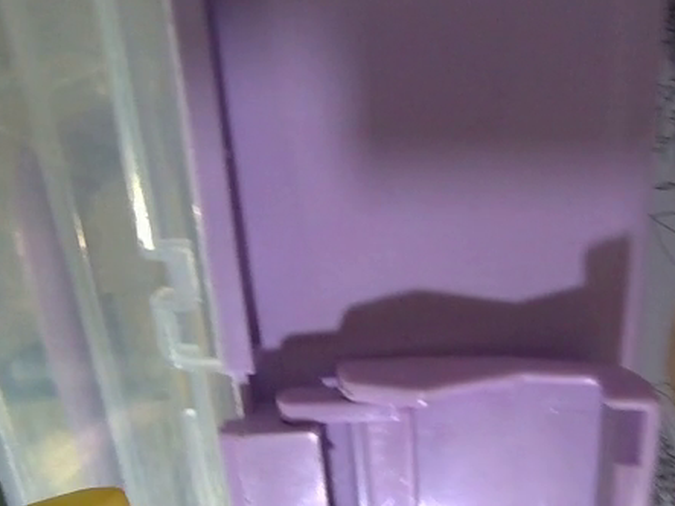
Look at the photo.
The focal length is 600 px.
I need to know which is nearer the camera, the spot at [601, 80] or the spot at [180, 293].
spot at [601, 80]
distance from camera to the spot at [639, 61] (cm)? A rough figure will do.
7
How far apart are the spot at [26, 305] and the spot at [601, 80] in real space, point to point (cm)? A rough figure will do.
10
